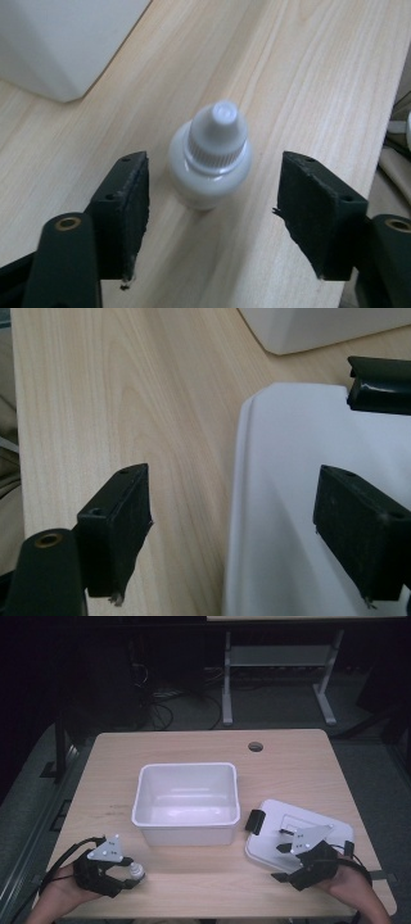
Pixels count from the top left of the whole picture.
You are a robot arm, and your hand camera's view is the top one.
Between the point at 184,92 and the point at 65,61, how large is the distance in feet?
0.213

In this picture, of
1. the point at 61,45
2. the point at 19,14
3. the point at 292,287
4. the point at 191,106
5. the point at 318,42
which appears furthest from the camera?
the point at 318,42

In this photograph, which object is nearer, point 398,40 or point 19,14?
point 19,14

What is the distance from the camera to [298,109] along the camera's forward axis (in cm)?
16.6

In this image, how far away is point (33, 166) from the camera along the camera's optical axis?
5.61 inches

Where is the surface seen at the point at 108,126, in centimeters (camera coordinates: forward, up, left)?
(15.2, 1.5, 5.4)

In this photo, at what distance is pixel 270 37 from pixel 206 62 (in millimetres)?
46

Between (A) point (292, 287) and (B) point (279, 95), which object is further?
(B) point (279, 95)

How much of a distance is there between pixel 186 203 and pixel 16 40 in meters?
0.100

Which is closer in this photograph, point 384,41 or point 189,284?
point 189,284

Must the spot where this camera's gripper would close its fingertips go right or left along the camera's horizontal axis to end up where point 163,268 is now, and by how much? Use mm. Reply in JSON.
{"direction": "left", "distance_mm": 24}

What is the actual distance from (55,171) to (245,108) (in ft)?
0.361

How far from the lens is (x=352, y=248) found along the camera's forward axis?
0.244 feet

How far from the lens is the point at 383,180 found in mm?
257

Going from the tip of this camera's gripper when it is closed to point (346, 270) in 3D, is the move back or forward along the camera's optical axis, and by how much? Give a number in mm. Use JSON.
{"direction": "back", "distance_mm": 38}

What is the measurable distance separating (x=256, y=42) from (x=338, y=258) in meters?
0.142

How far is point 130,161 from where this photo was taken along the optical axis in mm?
93

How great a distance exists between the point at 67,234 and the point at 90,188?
0.086m

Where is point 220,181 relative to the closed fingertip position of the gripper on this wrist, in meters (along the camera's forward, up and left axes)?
(0.002, -0.004, -0.003)

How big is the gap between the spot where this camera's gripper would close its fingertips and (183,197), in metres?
0.032

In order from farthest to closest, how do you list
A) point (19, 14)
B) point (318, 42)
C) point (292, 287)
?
1. point (318, 42)
2. point (292, 287)
3. point (19, 14)

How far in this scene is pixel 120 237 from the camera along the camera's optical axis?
68mm

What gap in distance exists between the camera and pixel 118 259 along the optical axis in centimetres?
7.0

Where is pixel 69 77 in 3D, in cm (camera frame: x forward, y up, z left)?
(12.9, 3.7, 6.6)

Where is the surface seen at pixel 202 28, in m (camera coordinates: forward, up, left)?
(0.176, 0.079, 0.002)

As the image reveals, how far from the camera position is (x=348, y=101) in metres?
0.172

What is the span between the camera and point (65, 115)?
0.152m
